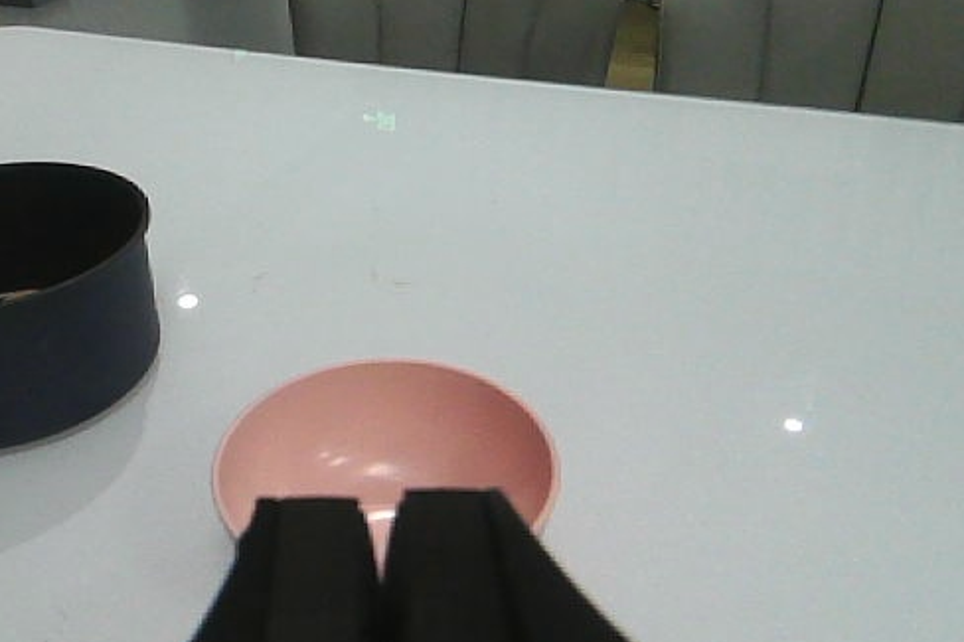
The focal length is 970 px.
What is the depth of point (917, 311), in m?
0.56
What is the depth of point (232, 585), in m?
0.09
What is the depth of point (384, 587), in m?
0.10
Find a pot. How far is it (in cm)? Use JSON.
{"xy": [18, 322], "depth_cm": 44.1}
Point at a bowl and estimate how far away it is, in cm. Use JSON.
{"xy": [370, 431], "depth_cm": 43.8}
